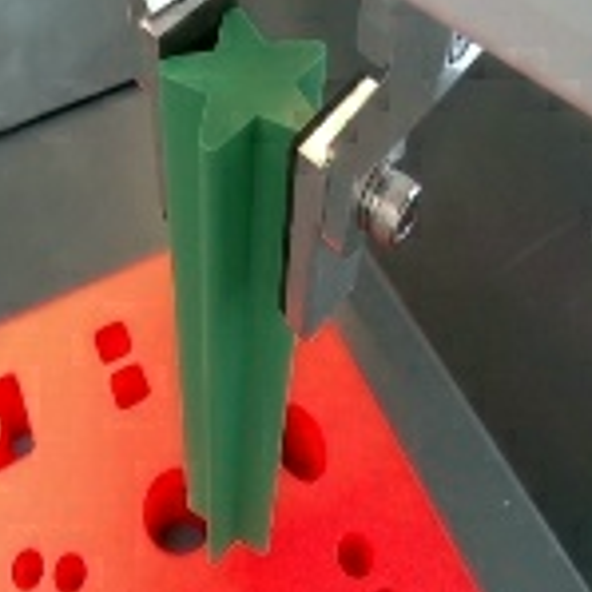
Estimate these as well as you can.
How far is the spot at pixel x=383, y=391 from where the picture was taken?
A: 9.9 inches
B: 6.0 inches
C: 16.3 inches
C
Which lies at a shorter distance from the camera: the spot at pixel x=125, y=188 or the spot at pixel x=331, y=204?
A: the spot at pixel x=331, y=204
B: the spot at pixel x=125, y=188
A
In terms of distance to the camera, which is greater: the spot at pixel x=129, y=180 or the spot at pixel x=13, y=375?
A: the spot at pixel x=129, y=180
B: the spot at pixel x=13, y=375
A
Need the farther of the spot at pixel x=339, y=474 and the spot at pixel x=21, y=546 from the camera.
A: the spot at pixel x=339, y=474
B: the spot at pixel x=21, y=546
A
